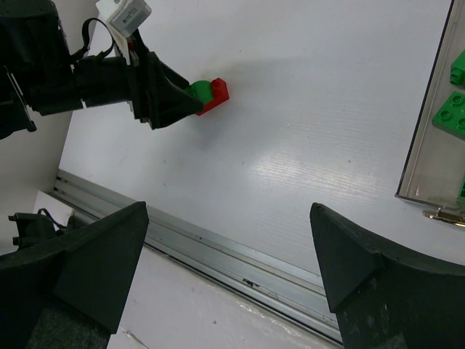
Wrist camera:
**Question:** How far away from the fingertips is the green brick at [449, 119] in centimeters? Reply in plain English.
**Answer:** The separation between the fingertips and the green brick at [449, 119] measures 24.0cm.

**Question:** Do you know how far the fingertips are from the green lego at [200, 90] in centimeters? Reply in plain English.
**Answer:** From the end effector fingertips to the green lego at [200, 90] it is 31.9cm.

